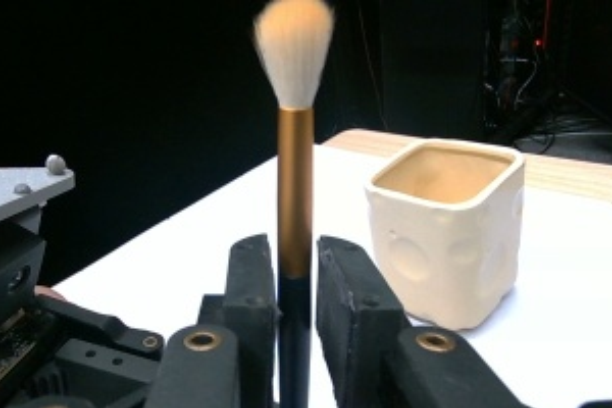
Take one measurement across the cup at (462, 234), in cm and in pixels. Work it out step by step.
Physical size ≈ 9.6 cm
Endpoints: (371, 230), (518, 238)
Size in pixels = √((518 − 371)² + (238 − 230)²) = 147 px
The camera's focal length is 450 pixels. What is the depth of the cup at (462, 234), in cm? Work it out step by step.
Depth = focal length × physical size ÷ size in pixels = 450 × 9.6 ÷ 147 = 29.4 cm
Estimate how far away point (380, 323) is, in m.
0.073
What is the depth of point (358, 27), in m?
1.525
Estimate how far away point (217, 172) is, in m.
1.454
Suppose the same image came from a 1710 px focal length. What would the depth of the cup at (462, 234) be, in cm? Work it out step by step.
Depth = focal length × physical size ÷ size in pixels = 1710 × 9.6 ÷ 147 = 111.7 cm
